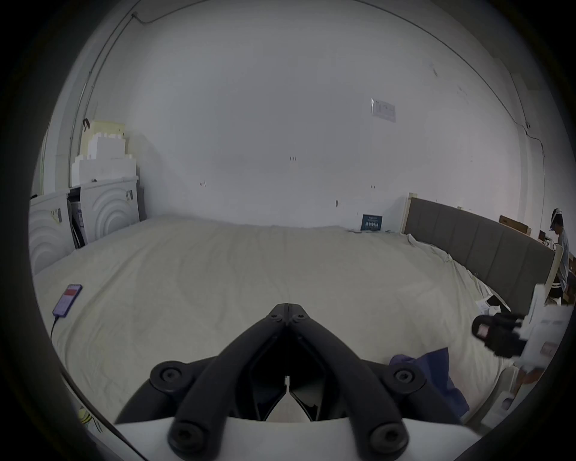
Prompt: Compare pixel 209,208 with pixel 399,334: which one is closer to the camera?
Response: Pixel 399,334.

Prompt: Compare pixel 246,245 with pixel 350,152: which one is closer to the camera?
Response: Pixel 246,245.

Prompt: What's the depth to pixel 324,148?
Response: 1068 mm.

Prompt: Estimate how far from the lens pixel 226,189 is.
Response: 1138 mm.

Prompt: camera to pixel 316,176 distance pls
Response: 1127 mm.

